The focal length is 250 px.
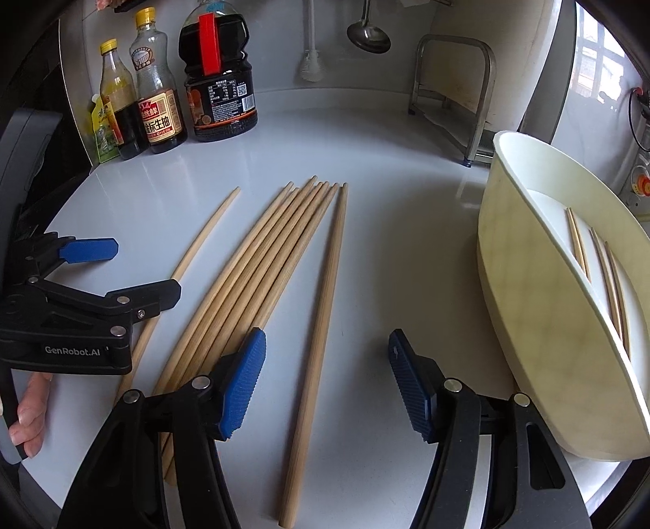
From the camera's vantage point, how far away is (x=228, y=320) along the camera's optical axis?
0.423 ft

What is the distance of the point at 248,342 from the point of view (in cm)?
10.5

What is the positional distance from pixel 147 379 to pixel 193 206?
15.5 cm

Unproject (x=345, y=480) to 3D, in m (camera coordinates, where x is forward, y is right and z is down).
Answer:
(0.085, 0.009, 0.091)

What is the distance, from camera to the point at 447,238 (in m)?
0.17

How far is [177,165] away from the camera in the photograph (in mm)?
260

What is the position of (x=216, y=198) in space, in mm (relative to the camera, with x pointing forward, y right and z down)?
(206, -101, -72)

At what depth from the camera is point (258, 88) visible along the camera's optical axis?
0.34 metres

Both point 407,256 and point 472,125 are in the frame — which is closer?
point 407,256

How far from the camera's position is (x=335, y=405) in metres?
0.11

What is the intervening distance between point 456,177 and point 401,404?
23.9 centimetres

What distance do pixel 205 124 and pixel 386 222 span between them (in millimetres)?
292

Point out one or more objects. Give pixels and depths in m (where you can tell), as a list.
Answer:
- large dark jug (219, 81): 0.228 m
- cream tray (528, 285): 0.080 m
- hanging ladle (367, 36)
- metal rack (459, 89): 0.226 m

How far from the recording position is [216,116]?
266 mm

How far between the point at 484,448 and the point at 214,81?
43.2 centimetres

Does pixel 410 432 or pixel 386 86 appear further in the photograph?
pixel 386 86

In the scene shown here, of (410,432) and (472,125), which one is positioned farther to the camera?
(472,125)

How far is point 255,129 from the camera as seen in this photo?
12.46 inches
